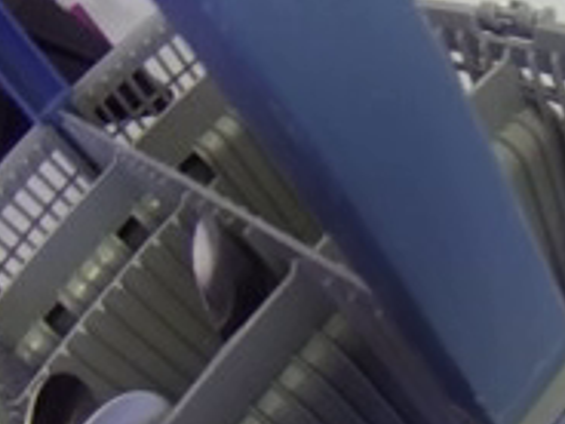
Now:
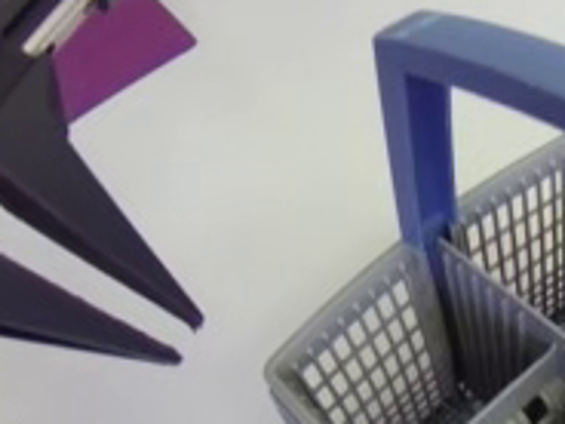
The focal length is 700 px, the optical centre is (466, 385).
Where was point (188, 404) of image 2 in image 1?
hidden
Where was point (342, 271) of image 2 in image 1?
hidden
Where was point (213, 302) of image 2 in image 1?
hidden
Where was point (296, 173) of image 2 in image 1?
hidden
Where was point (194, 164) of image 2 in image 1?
hidden
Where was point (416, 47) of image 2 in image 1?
out of view
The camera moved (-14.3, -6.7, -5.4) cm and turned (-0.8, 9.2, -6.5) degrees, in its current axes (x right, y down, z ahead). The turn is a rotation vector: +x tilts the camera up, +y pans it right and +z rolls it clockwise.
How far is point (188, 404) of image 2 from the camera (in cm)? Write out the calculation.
Same point in image 1: hidden, so can't triangulate
Estimated depth ~ 35.4 cm
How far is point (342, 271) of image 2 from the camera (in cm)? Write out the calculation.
Same point in image 1: hidden, so can't triangulate
Estimated depth ~ 38.5 cm
